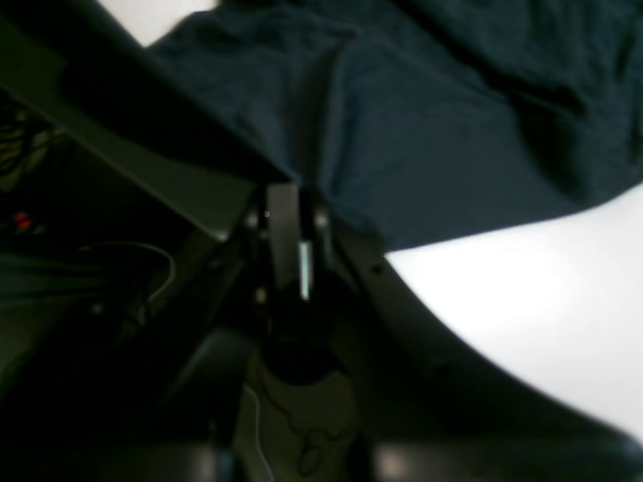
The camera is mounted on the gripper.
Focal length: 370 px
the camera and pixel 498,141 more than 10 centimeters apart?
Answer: yep
